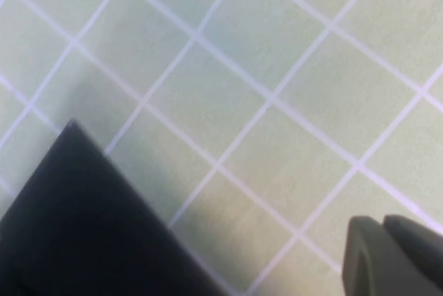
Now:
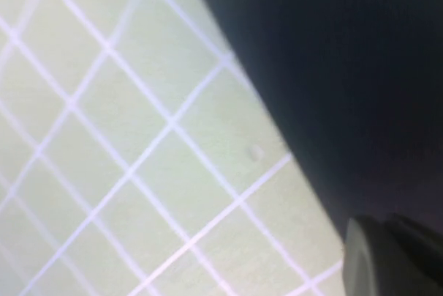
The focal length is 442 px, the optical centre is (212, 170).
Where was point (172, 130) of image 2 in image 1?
out of view
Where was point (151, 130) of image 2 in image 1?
out of view
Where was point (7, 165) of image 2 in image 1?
out of view
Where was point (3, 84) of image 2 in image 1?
out of view
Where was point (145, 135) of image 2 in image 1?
out of view
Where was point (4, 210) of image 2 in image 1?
out of view
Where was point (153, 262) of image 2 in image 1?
out of view
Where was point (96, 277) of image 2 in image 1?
out of view
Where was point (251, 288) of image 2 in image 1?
out of view
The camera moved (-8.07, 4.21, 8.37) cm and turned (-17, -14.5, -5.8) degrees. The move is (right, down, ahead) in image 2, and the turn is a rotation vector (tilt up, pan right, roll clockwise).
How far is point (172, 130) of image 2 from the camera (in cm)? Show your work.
Match in image 1: out of view, so can't triangulate
Depth ≈ 22.6 cm
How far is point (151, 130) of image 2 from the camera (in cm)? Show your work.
Match in image 1: out of view, so can't triangulate
Depth ≈ 23.2 cm
